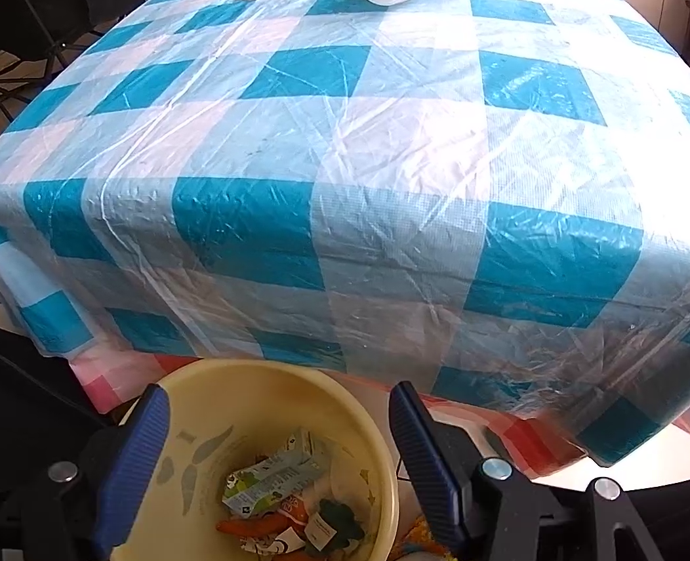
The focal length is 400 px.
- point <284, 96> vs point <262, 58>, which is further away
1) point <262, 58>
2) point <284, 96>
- 1) point <262, 58>
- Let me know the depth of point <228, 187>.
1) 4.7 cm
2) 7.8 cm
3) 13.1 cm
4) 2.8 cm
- 3) 13.1 cm
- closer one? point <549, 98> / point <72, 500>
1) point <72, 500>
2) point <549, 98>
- 1) point <72, 500>
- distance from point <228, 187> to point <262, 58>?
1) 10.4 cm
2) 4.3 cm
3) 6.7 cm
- 1) 10.4 cm
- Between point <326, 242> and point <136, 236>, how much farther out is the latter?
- 2.3 cm
